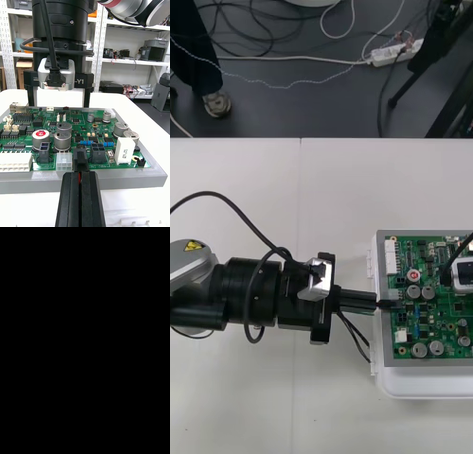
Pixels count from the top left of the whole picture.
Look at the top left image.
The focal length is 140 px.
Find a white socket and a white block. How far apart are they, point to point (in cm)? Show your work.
White socket: at (63, 162), depth ≈ 12.6 cm
White block: at (124, 150), depth ≈ 12.8 cm
Offset in the image plane ≈ 5.6 cm
Depth offset = 12.8 - 12.6 = 0.2 cm
Straight-line distance = √(offset in the image plane² + depth offset²) = √(5.6² + 0.2²) = 5.6 cm
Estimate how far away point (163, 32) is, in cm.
259.7
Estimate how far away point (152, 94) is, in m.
2.727
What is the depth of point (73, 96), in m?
0.774
